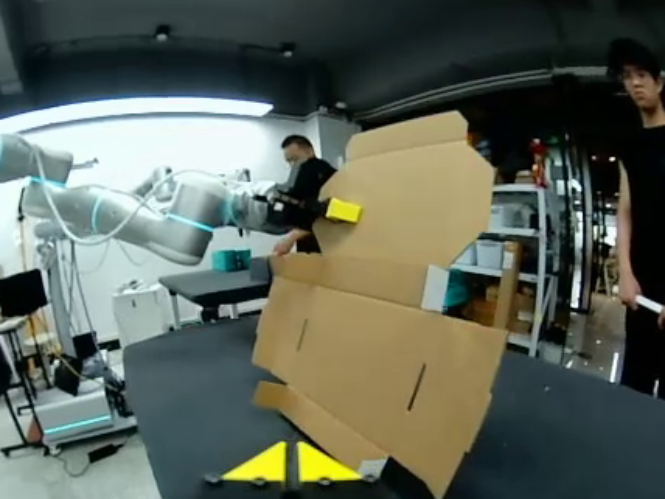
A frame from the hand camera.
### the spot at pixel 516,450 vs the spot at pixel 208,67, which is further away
the spot at pixel 208,67

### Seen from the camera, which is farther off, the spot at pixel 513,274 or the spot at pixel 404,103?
the spot at pixel 404,103

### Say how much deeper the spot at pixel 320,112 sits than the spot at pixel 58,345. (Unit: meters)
2.19 meters

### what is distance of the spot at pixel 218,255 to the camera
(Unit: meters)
2.48 meters

